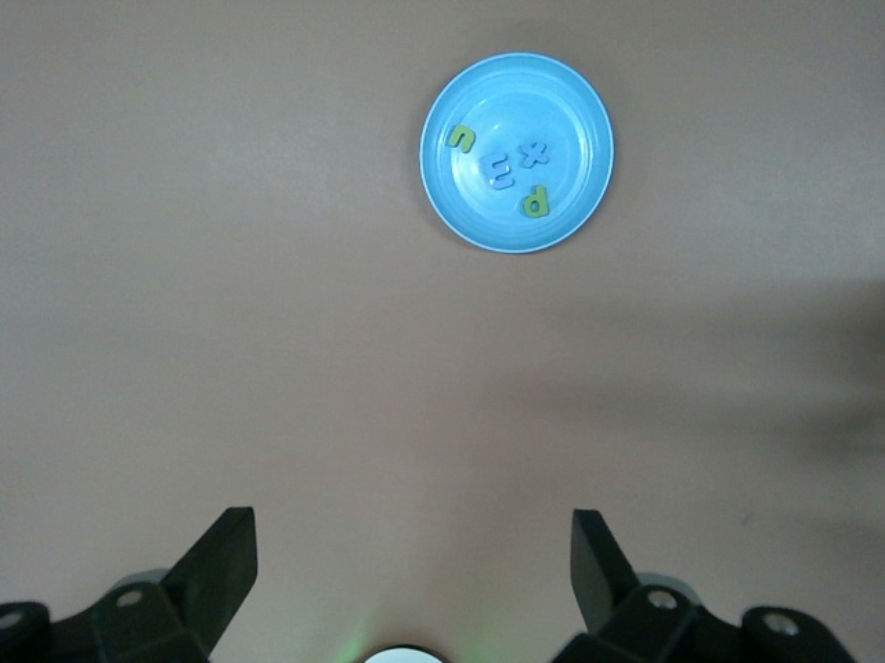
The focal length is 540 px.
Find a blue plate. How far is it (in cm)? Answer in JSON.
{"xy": [517, 144], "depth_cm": 56.8}
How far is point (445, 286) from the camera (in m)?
0.610
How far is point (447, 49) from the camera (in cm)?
56.0
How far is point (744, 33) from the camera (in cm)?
54.0
